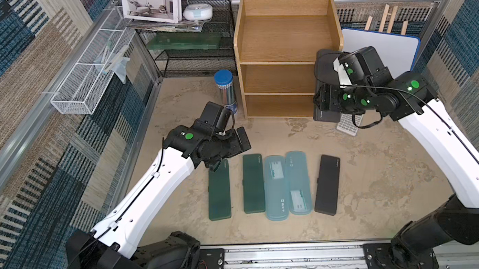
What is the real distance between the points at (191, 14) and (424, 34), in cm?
92.9
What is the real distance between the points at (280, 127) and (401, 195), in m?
0.483
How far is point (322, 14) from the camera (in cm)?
96.0
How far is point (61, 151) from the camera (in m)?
0.710
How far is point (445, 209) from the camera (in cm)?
47.4
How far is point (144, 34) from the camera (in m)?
1.092
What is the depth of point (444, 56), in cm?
100.3
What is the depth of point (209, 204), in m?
0.834
